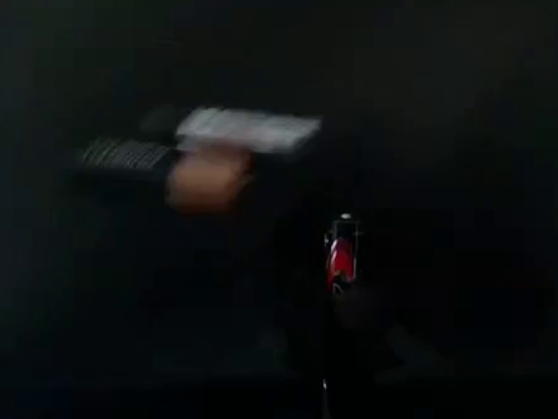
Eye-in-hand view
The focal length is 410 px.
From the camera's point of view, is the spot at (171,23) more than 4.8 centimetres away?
Yes.
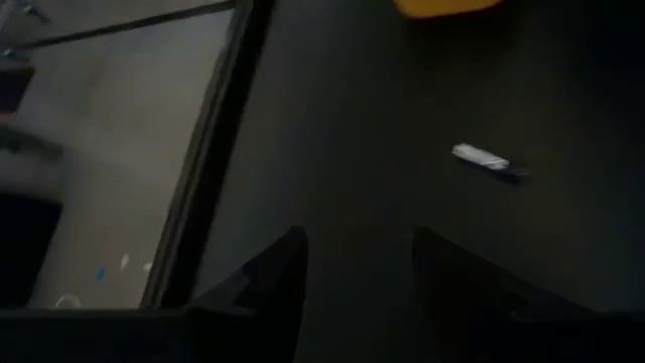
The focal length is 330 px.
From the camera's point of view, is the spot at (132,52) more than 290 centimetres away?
No.
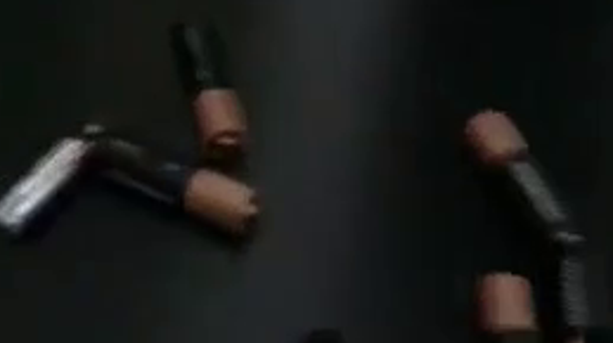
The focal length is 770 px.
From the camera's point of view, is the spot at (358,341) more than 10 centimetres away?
Yes.
